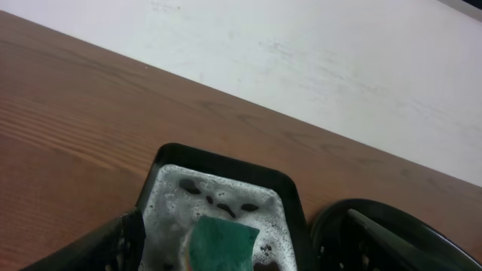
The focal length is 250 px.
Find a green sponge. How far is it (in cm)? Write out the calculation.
Pixel: (221, 243)
Opposite edges: (190, 242), (252, 252)
Apparent size = sqrt((252 - 190)^2 + (252 - 242)^2) = 63 px
Actual size: about 6.2 cm
Depth = focal length * actual size / apparent size = 250 * 6.2 / 63 = 24.6 cm
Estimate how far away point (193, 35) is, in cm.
54.7
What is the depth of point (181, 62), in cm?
57.7
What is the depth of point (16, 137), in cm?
28.3
